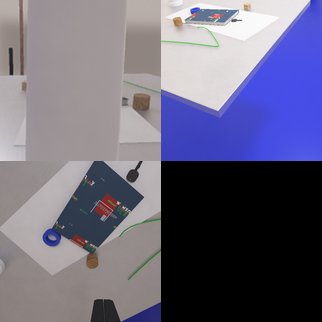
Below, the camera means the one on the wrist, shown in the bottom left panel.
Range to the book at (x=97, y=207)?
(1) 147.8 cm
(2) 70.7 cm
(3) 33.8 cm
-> (3)
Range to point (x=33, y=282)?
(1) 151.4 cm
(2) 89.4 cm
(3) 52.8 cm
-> (3)
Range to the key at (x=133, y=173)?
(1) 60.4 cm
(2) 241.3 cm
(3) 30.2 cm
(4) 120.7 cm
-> (3)
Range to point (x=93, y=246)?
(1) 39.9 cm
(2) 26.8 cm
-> (1)
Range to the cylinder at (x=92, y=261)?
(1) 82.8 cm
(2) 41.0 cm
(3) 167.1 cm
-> (2)
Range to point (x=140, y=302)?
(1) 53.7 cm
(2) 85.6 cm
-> (1)
